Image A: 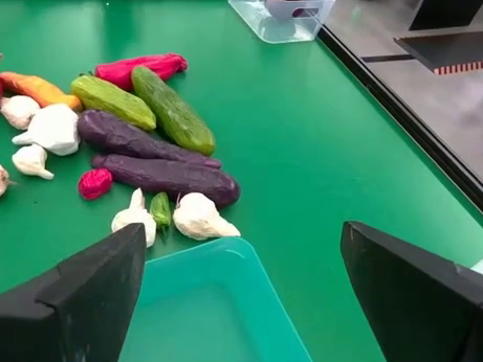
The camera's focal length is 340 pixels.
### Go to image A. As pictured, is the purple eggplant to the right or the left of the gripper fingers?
Left

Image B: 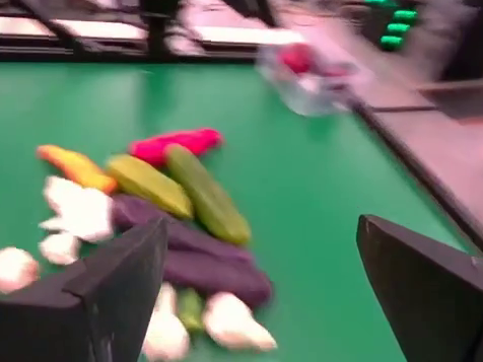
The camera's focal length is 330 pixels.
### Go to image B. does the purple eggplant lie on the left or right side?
Left

